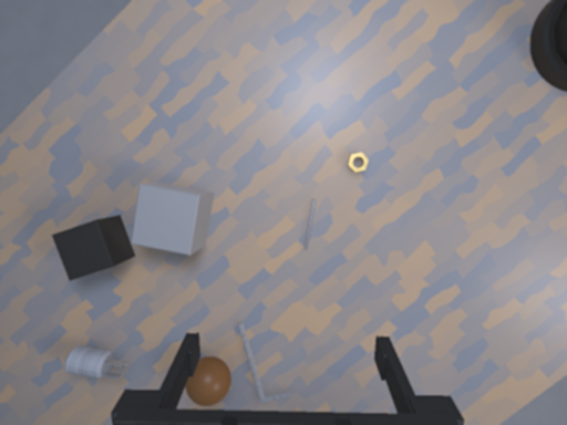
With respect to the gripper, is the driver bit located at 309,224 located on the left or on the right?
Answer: right
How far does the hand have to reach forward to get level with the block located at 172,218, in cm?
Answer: 14
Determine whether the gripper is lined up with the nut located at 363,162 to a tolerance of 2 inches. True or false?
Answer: False.
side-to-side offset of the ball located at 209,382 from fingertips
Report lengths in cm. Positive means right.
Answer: -7
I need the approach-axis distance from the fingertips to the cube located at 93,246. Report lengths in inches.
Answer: 6
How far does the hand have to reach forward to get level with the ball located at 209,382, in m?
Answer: 0.13
